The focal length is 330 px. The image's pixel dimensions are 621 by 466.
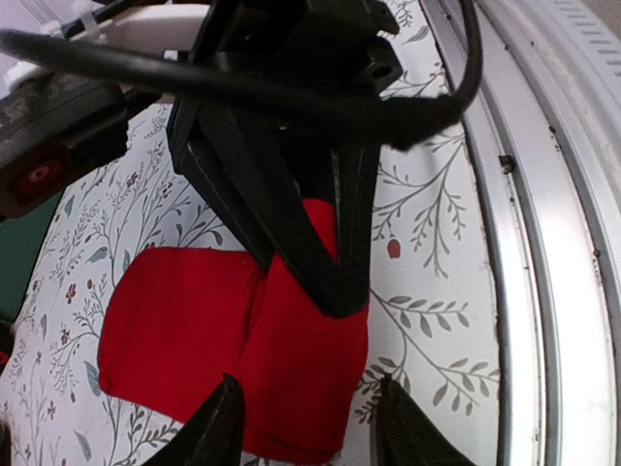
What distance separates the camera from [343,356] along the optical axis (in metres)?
0.098

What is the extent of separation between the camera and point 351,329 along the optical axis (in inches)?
4.02

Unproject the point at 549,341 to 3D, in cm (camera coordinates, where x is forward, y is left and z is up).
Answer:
(8.8, -8.3, -3.9)

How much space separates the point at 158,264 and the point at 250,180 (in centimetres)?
11.1

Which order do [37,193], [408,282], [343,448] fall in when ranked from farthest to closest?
[408,282] > [343,448] > [37,193]

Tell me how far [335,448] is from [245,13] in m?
0.135

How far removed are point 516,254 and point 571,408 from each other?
0.060 m

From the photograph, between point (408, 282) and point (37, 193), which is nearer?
point (37, 193)

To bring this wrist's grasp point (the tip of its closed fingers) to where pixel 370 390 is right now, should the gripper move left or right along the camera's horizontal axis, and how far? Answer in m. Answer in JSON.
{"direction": "right", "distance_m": 0.022}

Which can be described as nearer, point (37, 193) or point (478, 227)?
point (37, 193)

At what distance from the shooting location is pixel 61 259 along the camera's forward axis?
9.50 inches

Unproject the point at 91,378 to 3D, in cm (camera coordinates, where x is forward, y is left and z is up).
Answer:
(16.2, 13.5, -9.3)

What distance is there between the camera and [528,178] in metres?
0.118

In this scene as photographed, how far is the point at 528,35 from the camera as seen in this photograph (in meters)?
0.151

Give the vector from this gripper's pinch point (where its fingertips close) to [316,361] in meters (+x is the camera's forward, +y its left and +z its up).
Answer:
(0.002, -0.002, 0.011)

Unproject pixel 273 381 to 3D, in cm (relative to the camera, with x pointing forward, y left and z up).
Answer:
(9.3, 1.0, -4.6)

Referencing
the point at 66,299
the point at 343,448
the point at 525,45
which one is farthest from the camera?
the point at 66,299

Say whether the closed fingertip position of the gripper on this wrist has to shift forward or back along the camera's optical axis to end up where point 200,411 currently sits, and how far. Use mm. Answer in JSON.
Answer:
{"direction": "back", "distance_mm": 21}

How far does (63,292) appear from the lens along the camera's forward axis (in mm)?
217

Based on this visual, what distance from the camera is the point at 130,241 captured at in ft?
0.670

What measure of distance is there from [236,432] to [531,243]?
0.401 feet

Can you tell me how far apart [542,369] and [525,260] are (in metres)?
0.041

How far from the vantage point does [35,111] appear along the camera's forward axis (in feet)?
0.197

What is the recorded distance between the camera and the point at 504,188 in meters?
0.121

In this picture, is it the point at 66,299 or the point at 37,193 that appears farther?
the point at 66,299

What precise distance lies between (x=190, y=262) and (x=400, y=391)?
0.410ft

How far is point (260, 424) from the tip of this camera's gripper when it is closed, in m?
0.018
